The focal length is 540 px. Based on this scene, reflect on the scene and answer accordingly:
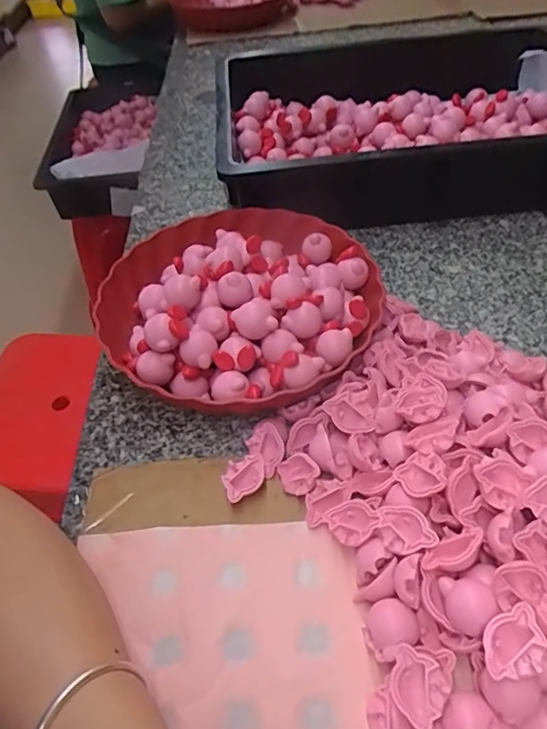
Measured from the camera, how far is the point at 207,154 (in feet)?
2.386

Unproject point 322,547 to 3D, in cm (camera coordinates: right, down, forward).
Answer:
(3.2, 12.0, 35.3)

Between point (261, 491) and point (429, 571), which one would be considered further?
point (261, 491)

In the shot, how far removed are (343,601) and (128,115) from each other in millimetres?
1147

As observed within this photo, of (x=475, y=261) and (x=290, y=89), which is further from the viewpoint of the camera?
(x=290, y=89)

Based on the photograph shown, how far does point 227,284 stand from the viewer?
0.433 m

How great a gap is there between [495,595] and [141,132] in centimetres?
106.4

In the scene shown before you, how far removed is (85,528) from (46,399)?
44.8cm

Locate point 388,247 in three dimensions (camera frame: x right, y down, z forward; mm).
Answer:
(121, -122, 564)

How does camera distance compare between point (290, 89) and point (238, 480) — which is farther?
point (290, 89)

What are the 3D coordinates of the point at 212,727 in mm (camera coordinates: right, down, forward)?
(-32, 194, 289)

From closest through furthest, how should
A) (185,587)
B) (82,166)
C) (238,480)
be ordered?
(185,587) < (238,480) < (82,166)

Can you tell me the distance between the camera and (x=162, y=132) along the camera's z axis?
0.758m

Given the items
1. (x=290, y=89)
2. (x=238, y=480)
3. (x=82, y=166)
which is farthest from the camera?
(x=82, y=166)

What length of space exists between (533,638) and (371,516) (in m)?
0.105

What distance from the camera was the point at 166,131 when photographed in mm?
759

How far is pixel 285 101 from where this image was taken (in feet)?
2.365

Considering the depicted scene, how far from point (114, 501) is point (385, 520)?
19.0 centimetres

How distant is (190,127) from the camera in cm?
74.6

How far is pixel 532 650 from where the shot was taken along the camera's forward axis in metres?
0.264

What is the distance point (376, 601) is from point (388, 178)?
0.383 metres

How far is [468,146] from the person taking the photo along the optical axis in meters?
0.511

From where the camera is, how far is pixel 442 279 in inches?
20.73
